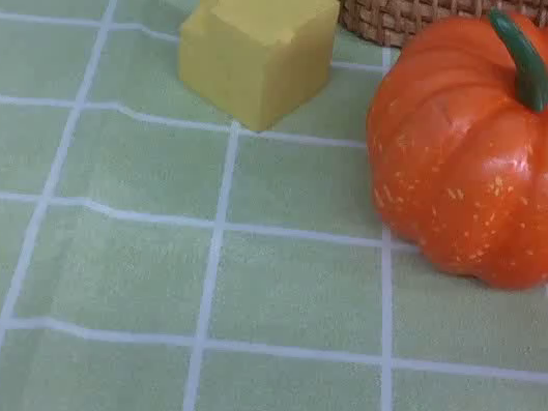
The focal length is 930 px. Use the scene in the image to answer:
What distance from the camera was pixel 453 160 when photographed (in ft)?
0.756

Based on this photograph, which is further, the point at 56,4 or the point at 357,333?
the point at 56,4

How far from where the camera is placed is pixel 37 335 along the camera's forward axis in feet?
0.788

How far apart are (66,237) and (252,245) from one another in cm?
5.0

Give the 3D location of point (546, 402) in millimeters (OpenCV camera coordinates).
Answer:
(71, 51, 241)

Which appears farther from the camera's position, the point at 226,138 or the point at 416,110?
the point at 226,138

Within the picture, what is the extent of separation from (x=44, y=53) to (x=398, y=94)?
12.5cm

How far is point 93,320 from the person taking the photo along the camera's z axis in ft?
0.802

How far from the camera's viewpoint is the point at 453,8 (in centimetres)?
31.3

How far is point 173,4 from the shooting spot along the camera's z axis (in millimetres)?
333

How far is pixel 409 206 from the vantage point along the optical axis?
0.243m

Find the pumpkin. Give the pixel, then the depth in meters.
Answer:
(511, 156), 0.226 meters

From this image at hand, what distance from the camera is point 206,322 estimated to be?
0.247 meters

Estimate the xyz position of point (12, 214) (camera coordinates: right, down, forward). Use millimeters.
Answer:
(-70, 2, 264)

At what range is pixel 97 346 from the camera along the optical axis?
239mm

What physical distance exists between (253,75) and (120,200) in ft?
0.176
